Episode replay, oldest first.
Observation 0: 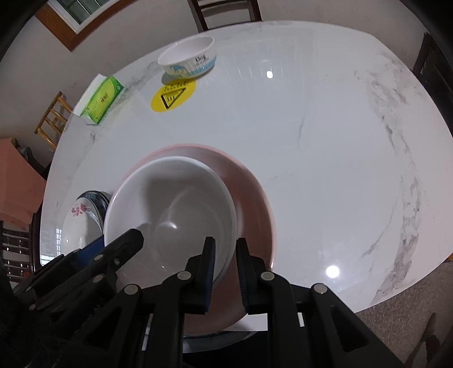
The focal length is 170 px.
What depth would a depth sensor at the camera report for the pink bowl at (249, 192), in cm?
~11.2cm
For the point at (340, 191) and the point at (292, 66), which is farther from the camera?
the point at (292, 66)
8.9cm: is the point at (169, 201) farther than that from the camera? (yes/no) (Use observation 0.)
yes
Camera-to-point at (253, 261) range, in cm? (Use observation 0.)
~9.1cm
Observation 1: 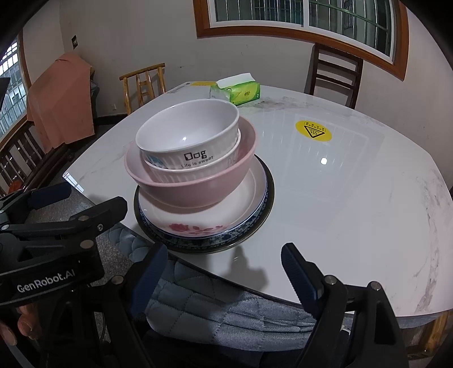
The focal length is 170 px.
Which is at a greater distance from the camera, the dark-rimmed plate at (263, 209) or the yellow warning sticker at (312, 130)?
the yellow warning sticker
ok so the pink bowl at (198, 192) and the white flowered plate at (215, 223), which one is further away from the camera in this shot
the white flowered plate
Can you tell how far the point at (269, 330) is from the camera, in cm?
~16.2cm
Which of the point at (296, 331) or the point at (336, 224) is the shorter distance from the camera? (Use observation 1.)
the point at (296, 331)
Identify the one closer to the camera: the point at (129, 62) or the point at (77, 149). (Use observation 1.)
the point at (129, 62)
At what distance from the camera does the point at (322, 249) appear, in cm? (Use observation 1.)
~19.1cm
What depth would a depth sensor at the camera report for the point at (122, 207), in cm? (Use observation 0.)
~13.9cm
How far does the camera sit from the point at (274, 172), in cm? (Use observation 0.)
~19.4cm
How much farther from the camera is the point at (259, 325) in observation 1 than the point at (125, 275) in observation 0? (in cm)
4.9cm
